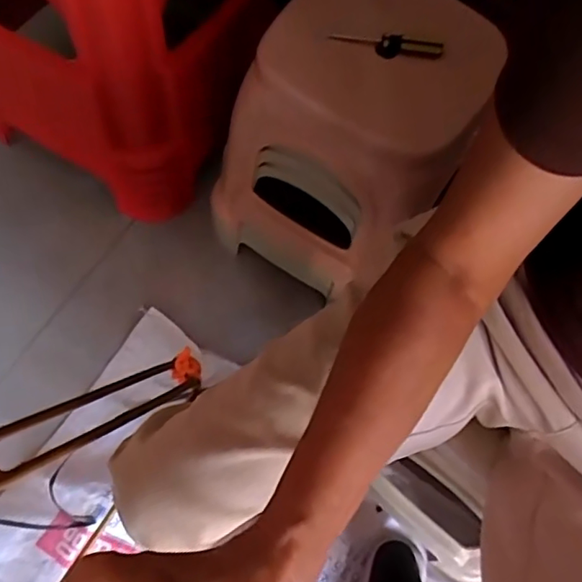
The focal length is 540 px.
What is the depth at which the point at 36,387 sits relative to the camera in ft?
2.811

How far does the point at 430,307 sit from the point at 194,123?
0.592 metres

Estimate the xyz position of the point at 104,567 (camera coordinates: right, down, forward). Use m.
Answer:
(-0.073, 0.109, 0.214)

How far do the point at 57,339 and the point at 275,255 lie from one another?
14.87 inches

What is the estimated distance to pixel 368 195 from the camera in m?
0.639

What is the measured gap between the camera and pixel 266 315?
952 millimetres

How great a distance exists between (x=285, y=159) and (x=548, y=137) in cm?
45.7

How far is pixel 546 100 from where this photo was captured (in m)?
0.261

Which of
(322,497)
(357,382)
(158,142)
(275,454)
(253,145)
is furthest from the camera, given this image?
(158,142)

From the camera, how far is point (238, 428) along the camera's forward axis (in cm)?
36.0

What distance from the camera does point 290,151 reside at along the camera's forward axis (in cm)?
67.1

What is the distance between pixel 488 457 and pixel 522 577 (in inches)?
4.97

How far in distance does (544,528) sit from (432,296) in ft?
0.831

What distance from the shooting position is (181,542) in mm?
351

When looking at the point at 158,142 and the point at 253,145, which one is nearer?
the point at 253,145

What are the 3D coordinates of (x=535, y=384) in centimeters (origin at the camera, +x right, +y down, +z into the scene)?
(18.8, 7.2, 41.8)

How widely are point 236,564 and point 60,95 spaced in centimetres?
73.5

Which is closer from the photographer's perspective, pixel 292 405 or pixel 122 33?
pixel 292 405

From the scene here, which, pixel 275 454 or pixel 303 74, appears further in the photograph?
pixel 303 74

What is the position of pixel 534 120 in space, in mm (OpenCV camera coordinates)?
(118, -82, 264)

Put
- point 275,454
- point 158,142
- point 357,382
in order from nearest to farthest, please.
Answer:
1. point 357,382
2. point 275,454
3. point 158,142

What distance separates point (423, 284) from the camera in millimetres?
322

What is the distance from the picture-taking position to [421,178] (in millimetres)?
617
